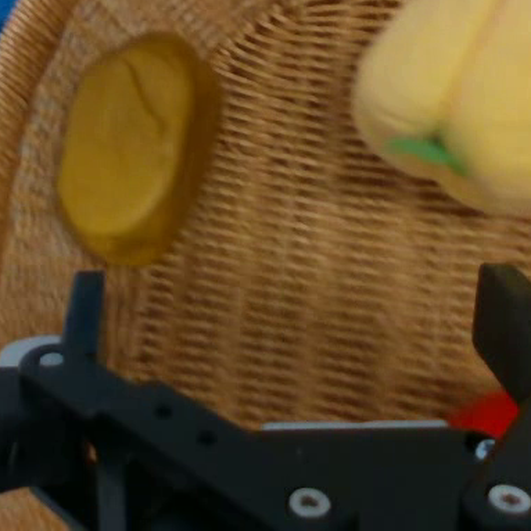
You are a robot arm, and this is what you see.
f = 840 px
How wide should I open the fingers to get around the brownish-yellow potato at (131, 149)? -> roughly 5.8 centimetres
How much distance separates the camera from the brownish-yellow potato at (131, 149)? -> roughly 31.0 centimetres
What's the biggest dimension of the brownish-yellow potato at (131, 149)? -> roughly 9.2 centimetres
